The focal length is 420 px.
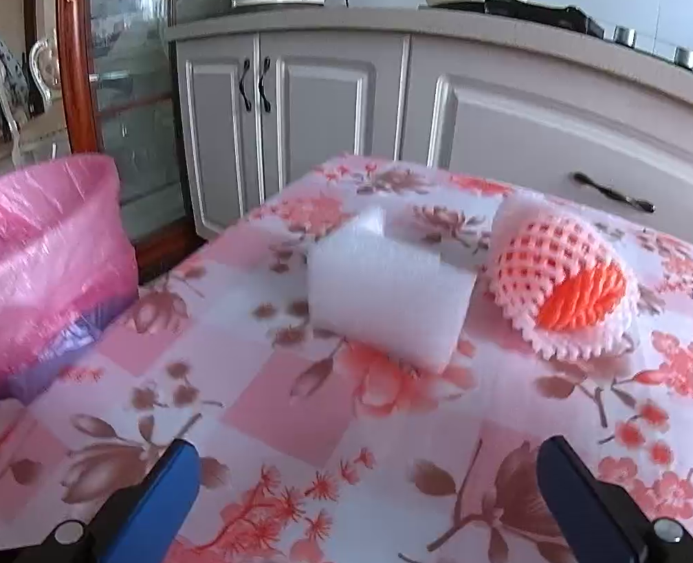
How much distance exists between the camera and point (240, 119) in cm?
97.3

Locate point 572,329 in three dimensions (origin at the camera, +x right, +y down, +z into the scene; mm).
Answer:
(125, 24, 211)

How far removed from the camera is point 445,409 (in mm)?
194

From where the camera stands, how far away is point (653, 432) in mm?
174

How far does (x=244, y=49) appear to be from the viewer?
2.805 ft

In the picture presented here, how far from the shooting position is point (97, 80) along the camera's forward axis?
3.343 ft

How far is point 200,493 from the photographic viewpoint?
0.154m

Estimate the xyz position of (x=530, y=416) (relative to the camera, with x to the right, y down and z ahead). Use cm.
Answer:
(9.1, 6.6, 18.9)

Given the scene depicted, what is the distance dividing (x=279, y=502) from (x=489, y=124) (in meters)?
0.613

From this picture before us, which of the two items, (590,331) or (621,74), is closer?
(590,331)

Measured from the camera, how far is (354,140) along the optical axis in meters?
0.789

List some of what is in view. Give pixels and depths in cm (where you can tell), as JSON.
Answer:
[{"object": "pink bag", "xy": [7, 287], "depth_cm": 16.8}, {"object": "floral tablecloth", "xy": [302, 493], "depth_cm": 15.7}, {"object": "white foam block", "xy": [388, 291], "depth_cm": 20.3}, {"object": "orange net", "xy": [571, 286]}]

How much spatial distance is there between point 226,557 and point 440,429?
11.1 cm

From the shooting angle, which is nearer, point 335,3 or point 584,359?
point 584,359

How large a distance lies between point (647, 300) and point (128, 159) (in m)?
1.424

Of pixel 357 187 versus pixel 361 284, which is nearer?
pixel 361 284

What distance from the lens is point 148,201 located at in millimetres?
1364

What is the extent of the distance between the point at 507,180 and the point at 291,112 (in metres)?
0.485
